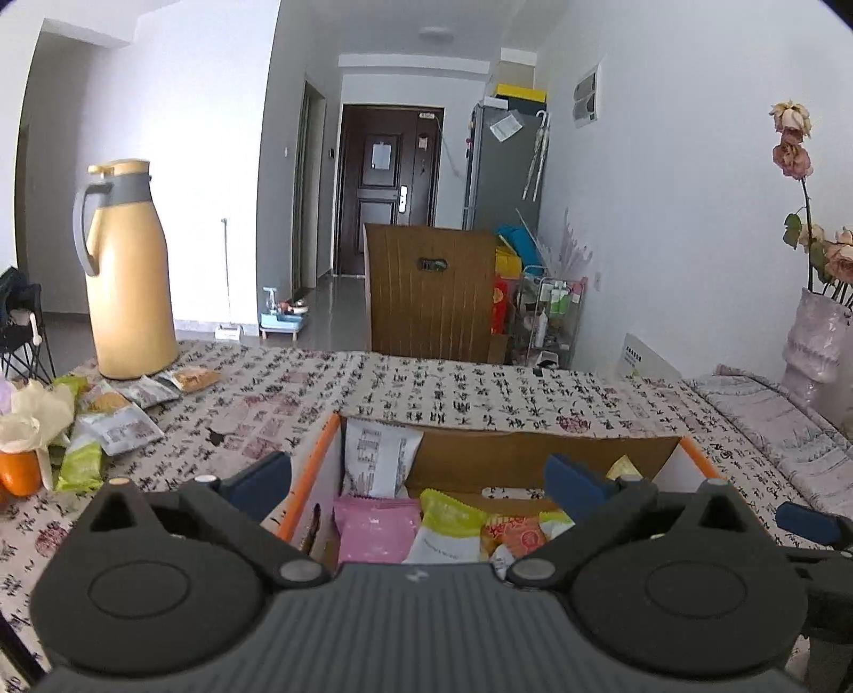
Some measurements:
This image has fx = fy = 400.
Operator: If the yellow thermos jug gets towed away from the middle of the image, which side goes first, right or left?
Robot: Left
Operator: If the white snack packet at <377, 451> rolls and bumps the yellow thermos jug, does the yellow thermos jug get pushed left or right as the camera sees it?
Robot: Left
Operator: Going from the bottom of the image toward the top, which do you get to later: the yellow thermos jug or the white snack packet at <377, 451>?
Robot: The yellow thermos jug
